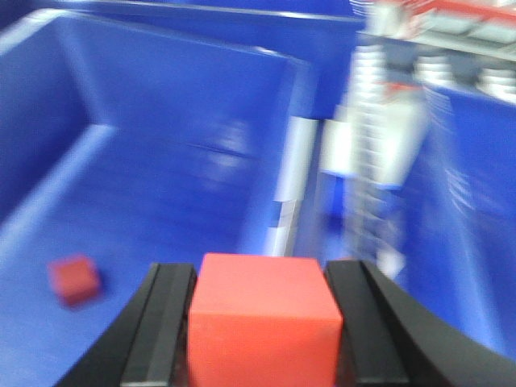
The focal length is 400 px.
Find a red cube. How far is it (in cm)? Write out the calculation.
Position in the image: (74, 276)
Edges: (67, 258), (82, 302)
Size in pixels = √((82 − 67)² + (302 − 258)²) = 46 px
Actual size ≈ 4.8 cm
Distance from the camera = focal length × actual size / size in pixels = 400 × 4.8 / 46 = 41.7 cm
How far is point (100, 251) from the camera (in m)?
0.47
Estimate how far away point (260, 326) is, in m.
0.09
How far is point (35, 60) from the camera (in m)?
0.50
